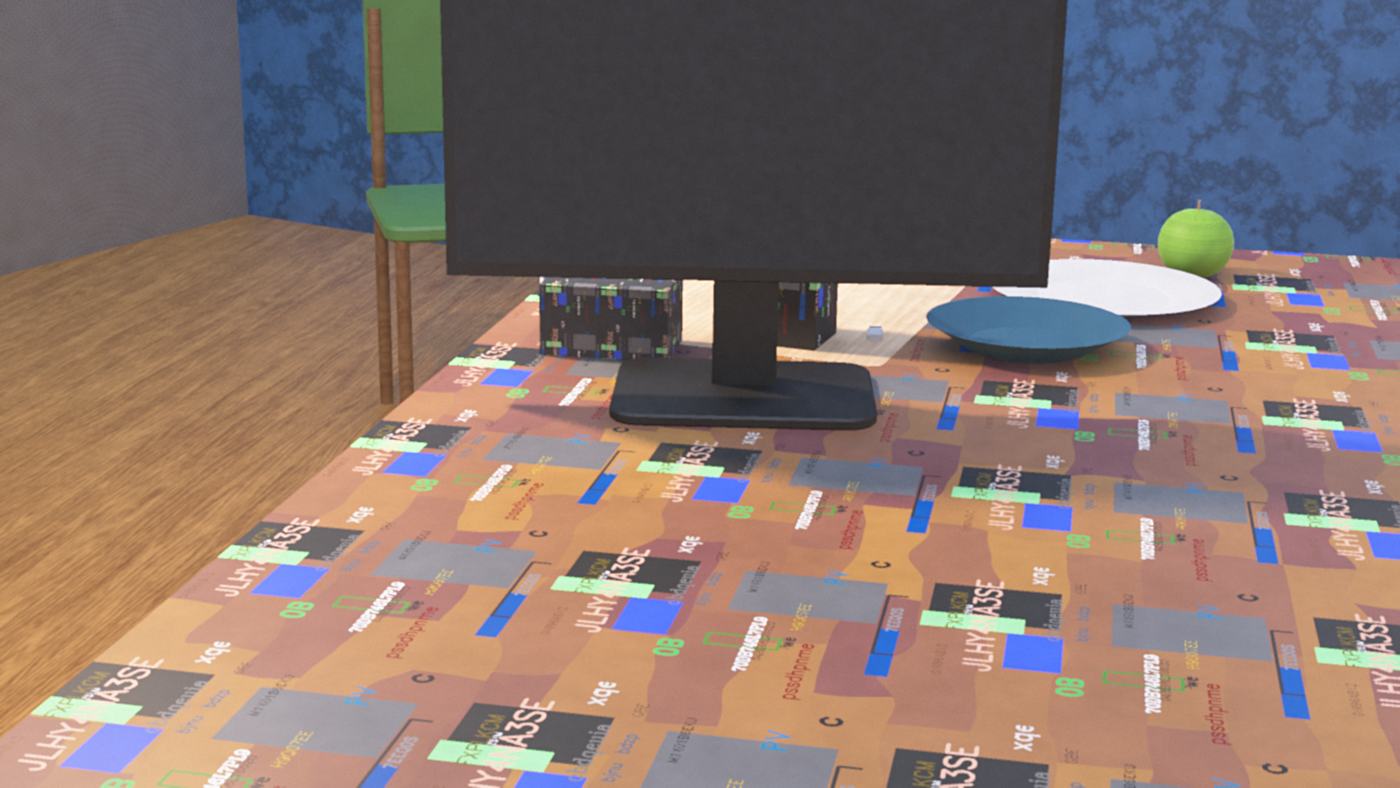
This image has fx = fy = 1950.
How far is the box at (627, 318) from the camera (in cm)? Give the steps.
True size: about 13.0 cm
Endpoints: (539, 317), (682, 320)
Size in pixels = sqrt((682 - 539)^2 + (320 - 317)^2) = 143 px
Distance = focal length * true size / size in pixels = 1950 * 13.0 / 143 = 177.3 cm
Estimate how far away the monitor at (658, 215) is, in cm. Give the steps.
True size: about 50.0 cm
Endpoints: (445, 215), (1052, 215)
Size in pixels = 1052 - 445 = 607 px
Distance = focal length * true size / size in pixels = 1950 * 50.0 / 607 = 160.6 cm
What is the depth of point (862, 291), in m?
2.023
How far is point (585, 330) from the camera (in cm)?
176.3
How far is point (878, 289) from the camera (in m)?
2.032
